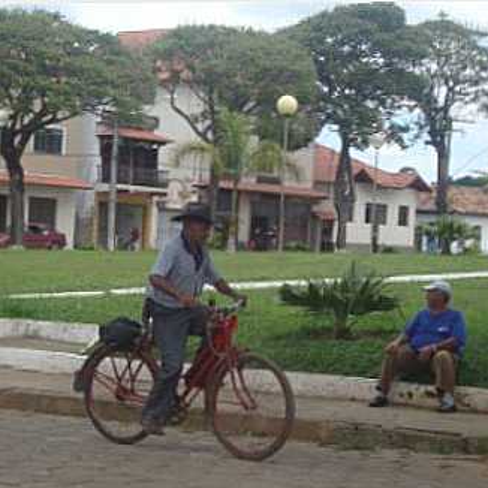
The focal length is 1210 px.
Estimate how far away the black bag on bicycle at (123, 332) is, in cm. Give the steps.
Edges: (98, 332), (142, 332)
True span ~ 27.2 cm
Span in pixels = 142 - 98 = 44 px
Depth = focal length * true span / span in pixels = 1210 * 27.2 / 44 = 748.0 cm
